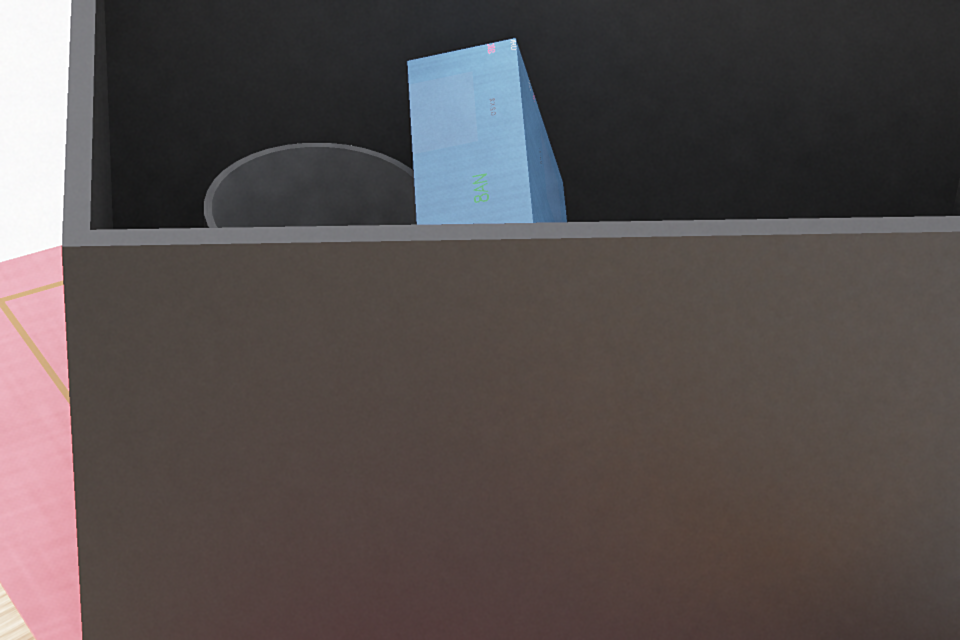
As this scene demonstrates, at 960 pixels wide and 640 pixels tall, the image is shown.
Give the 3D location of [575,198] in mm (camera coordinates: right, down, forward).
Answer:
(41, -52, 1084)

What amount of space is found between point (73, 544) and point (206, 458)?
0.591 ft

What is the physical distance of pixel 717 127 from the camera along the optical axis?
3.510 ft

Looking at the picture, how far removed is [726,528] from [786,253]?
0.116 m

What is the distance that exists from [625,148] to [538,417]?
27.0 centimetres

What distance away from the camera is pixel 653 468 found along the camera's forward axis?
0.845m

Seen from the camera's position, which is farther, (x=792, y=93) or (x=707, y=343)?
(x=792, y=93)

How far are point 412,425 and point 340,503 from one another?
0.040 metres

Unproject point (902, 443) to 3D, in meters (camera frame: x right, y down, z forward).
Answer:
(0.141, 0.041, 0.850)

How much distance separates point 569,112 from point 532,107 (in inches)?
3.05

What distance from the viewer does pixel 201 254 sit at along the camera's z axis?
30.42 inches

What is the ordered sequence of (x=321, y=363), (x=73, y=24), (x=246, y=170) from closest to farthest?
(x=321, y=363) → (x=73, y=24) → (x=246, y=170)

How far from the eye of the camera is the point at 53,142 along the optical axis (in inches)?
106.52

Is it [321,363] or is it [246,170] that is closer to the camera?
[321,363]

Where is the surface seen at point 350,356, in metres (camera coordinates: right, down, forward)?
(-0.041, 0.012, 0.803)

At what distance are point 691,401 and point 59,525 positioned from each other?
0.947 feet

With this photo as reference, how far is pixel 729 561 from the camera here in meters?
0.875

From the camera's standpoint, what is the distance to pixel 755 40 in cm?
104.6

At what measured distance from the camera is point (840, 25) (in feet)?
3.430

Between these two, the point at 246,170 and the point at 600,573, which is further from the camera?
the point at 246,170

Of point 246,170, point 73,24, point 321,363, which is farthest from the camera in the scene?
point 246,170

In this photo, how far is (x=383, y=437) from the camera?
824 mm

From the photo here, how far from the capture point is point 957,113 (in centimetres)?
107.9
